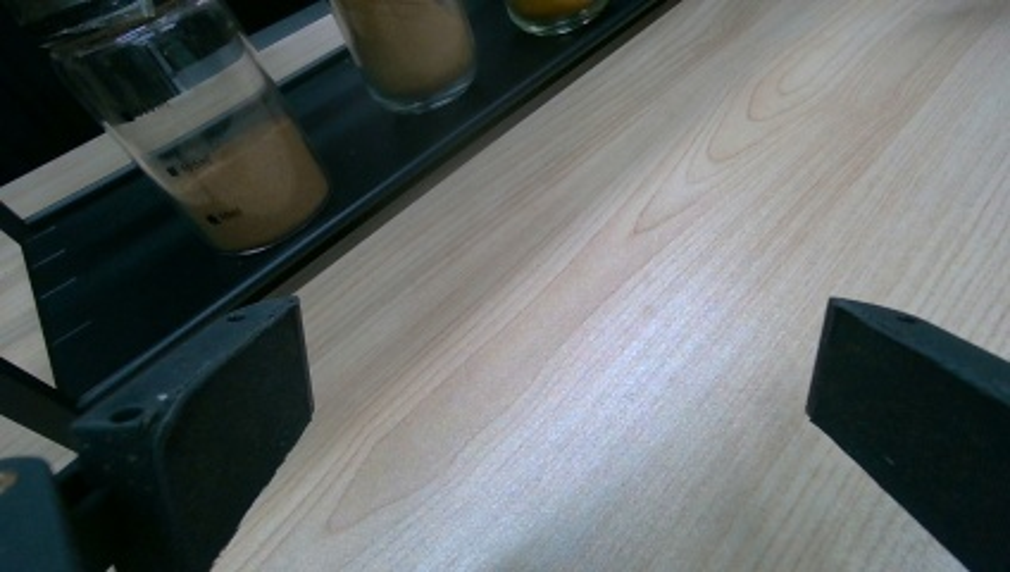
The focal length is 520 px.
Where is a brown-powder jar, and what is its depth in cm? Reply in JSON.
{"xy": [225, 156], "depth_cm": 16.7}
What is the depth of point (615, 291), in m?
0.150
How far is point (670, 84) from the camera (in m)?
0.234
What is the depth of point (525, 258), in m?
0.171
